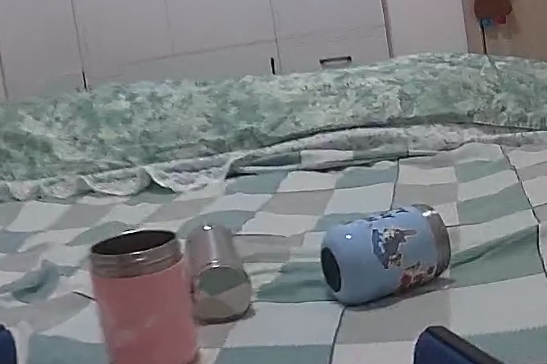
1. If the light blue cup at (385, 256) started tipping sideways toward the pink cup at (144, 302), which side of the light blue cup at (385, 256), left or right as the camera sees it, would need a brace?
Left.
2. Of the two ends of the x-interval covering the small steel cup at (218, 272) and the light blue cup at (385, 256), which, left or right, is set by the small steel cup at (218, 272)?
Left.
